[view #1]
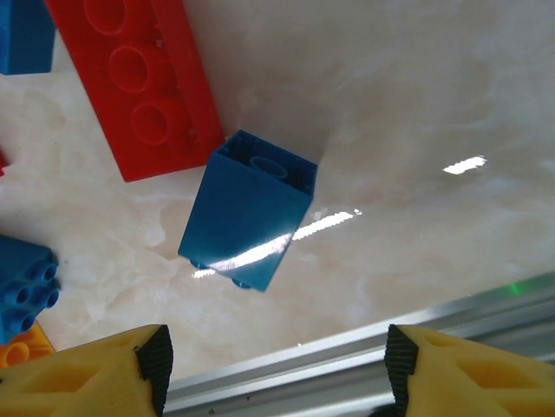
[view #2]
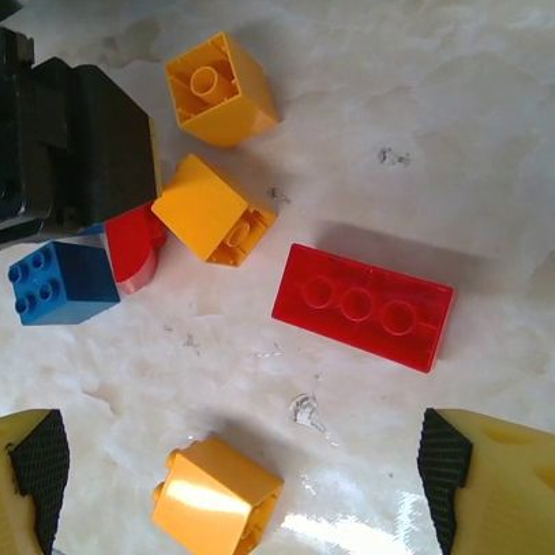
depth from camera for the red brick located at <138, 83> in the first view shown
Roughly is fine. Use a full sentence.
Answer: In camera coordinates, the red brick located at <138, 83> in the first view shown has a depth of 101 millimeters.
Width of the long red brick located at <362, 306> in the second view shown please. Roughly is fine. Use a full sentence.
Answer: The long red brick located at <362, 306> in the second view shown has a width of 31 millimeters.
